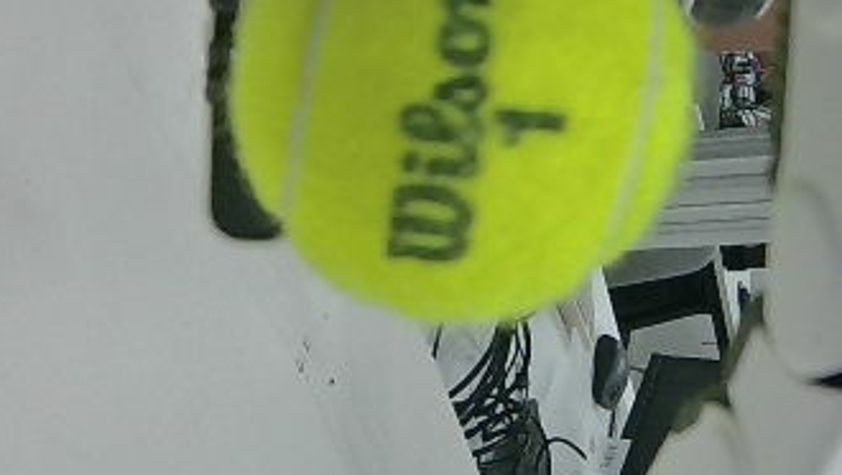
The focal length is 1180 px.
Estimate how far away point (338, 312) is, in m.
0.638
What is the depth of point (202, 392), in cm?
51.5
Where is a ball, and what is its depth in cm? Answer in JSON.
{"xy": [463, 93], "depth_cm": 10.7}
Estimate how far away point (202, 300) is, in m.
0.517
